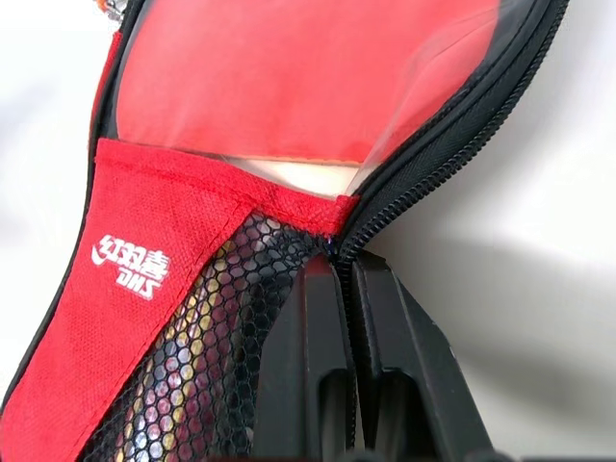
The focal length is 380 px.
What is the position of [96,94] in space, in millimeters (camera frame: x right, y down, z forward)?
(-92, -61, 166)

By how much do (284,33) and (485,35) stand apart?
2.68 inches

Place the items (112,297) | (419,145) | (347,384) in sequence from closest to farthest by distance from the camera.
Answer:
(347,384) < (419,145) < (112,297)

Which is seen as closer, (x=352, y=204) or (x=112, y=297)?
(x=352, y=204)

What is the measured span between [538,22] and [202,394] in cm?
12.4

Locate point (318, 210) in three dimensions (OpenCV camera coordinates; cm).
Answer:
(0.4, -0.6, 9.8)

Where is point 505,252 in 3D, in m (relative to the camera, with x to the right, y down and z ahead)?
(0.055, 0.006, 0.102)

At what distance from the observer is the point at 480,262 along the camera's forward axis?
0.341 feet

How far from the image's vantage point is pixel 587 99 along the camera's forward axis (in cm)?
10.4

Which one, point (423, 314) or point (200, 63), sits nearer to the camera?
point (423, 314)

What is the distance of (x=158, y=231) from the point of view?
12.3 centimetres

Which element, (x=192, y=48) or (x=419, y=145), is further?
(x=192, y=48)

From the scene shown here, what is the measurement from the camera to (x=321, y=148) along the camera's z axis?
4.41 inches

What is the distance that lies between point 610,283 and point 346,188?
0.070 m

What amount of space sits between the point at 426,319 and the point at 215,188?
7.5 cm

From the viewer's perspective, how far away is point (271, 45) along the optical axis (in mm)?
131

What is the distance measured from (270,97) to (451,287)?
0.267 feet

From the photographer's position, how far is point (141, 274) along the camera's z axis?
12.3 cm

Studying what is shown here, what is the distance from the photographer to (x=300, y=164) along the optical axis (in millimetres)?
115

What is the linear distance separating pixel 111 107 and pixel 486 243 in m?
0.159

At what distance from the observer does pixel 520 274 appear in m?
0.100

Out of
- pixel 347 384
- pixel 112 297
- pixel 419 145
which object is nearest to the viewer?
pixel 347 384

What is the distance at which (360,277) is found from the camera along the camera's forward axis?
79 mm
